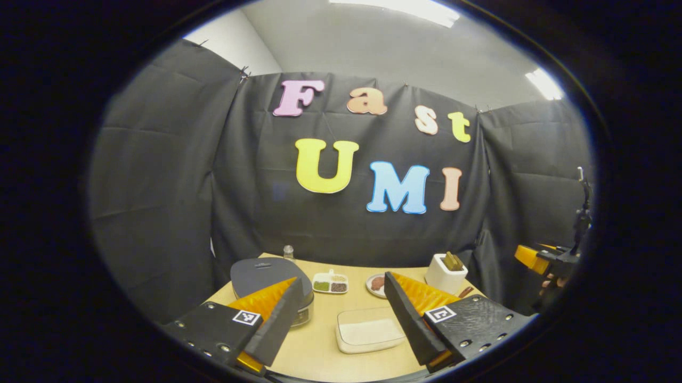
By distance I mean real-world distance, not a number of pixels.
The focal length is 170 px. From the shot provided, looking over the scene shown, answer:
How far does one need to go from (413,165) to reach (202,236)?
54.37 inches

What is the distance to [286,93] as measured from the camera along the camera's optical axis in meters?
0.895

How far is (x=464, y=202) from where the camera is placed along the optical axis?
3.234 ft

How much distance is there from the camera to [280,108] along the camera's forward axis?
35.56 inches

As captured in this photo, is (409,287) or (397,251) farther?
(397,251)

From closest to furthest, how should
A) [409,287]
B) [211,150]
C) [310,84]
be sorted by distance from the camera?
[409,287], [211,150], [310,84]

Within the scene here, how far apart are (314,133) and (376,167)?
0.424 metres

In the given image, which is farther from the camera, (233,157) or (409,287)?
(233,157)

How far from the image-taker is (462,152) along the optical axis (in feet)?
3.153

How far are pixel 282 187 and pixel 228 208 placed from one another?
0.407 meters

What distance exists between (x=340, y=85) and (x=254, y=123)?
629 mm

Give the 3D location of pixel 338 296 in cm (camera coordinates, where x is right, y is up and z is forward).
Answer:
(-1.6, -49.1, 62.8)

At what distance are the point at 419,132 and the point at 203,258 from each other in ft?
5.338

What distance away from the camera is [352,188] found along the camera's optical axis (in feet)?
3.130

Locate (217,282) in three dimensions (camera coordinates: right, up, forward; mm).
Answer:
(-854, -664, 780)

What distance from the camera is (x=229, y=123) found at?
2.832ft

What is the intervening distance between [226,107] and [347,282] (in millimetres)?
1442

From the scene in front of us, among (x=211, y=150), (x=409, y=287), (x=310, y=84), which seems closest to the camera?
(x=409, y=287)

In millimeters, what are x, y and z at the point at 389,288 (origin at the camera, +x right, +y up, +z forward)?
(43, -94, 130)

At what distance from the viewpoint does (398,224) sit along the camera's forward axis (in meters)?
0.979

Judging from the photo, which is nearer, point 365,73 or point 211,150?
point 211,150

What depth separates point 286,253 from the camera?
27.34 inches

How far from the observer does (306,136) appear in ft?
3.031
